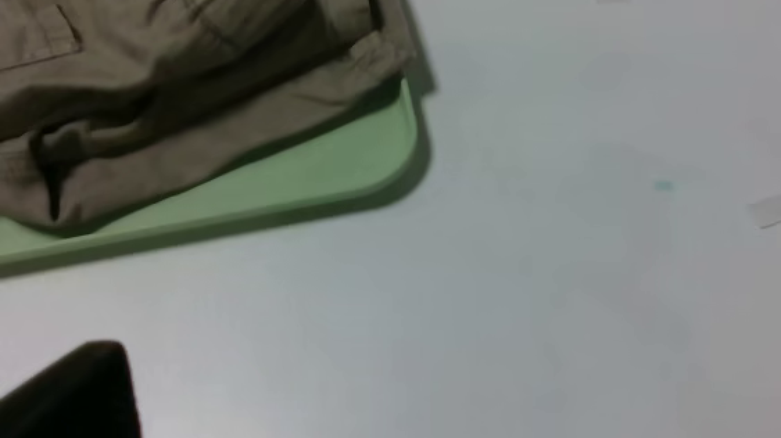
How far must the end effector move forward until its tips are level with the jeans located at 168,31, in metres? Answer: 0.294
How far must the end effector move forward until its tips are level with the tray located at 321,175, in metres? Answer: 0.278
